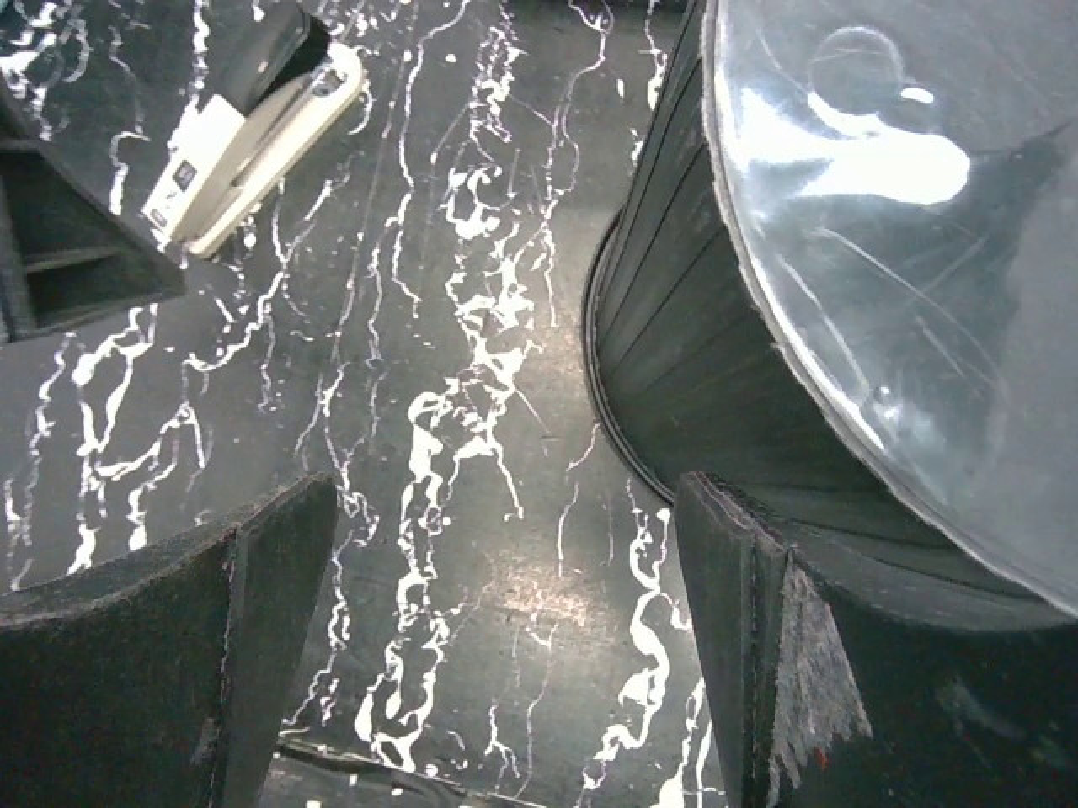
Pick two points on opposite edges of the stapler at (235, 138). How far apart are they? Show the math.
Physical span ≈ 14.3 cm
Edges: (155, 228), (329, 35)
Span in pixels = √((329 − 155)² + (228 − 35)²) = 260 px
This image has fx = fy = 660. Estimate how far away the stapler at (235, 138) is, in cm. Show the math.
Distance from the camera = focal length × physical span / span in pixels = 660 × 14.3 / 260 = 36.3 cm
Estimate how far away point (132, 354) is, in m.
0.401
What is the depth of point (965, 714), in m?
0.055
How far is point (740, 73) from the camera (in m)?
0.103
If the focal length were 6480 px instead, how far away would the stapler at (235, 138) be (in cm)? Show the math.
Distance from the camera = focal length × physical span / span in pixels = 6480 × 14.3 / 260 = 356.4 cm
